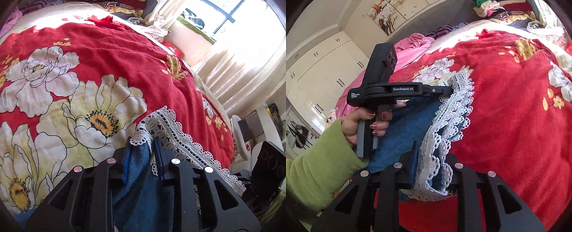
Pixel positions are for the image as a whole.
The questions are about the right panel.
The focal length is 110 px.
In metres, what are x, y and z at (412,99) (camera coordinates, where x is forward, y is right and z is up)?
(0.223, -0.032, 0.037)

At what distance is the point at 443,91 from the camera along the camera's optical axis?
0.173 m

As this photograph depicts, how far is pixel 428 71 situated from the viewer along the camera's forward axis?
379 mm

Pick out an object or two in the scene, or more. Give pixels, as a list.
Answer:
- white lace hem [452,111]
- green sleeve [318,160]

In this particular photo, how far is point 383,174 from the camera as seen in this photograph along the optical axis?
0.064 metres

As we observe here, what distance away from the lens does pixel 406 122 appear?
21.2cm

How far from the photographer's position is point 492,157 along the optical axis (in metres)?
0.094

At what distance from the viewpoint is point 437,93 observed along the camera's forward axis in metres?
0.170

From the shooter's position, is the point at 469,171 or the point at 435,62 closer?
the point at 469,171

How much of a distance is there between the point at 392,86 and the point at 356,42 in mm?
3506

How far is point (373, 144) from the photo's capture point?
0.187 metres

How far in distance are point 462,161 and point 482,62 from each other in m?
0.205

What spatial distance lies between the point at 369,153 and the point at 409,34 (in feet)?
7.482

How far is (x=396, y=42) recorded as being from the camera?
1.869m

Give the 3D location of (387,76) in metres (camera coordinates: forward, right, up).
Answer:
(0.182, -0.075, 0.075)

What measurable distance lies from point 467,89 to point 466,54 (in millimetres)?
196

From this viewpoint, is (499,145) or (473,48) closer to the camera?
(499,145)

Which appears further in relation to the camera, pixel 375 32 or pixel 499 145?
pixel 375 32
